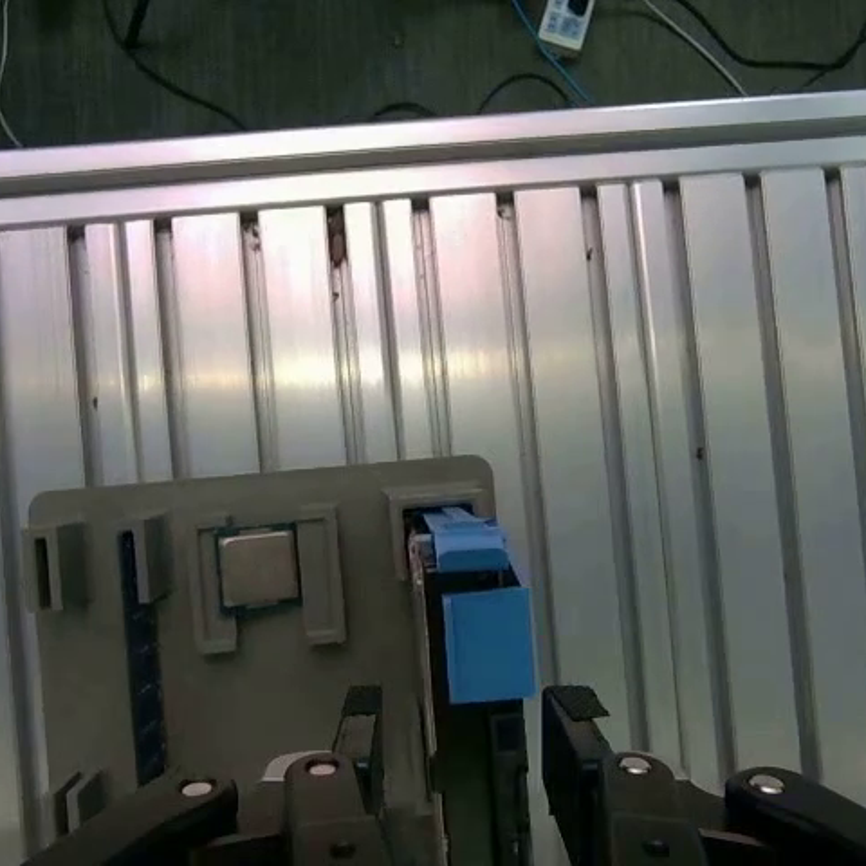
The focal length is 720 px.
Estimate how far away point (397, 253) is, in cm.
33.3
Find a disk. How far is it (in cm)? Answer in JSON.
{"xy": [482, 632], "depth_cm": 16.9}
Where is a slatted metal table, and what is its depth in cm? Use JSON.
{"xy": [713, 453], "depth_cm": 33.7}
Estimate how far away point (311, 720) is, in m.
0.317
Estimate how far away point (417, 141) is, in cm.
33.4
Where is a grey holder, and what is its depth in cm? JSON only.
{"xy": [271, 693], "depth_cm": 31.7}
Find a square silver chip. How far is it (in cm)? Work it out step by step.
Position in the image: (258, 569)
Opposite edges: (254, 529), (262, 606)
Apparent size = √((262 − 254)² + (606 − 529)²) = 77 px
Real size ≈ 3.3 cm
Distance = focal length × real size / apparent size = 720 × 3.3 / 77 = 30.9 cm
